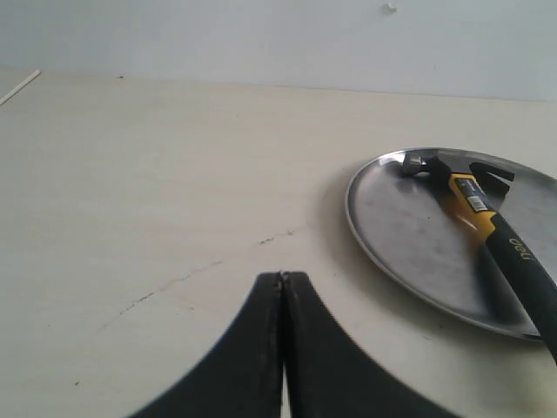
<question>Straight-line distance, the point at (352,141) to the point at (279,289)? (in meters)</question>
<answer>0.47 meters.</answer>
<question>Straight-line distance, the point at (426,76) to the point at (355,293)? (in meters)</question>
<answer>0.46 meters.</answer>
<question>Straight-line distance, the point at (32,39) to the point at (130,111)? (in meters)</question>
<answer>0.21 meters.</answer>
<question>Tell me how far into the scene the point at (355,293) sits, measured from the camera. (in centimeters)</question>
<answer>34 centimeters.</answer>
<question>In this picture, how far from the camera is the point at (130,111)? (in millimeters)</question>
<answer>581 millimeters.</answer>
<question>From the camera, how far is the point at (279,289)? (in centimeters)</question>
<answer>10 centimeters.</answer>
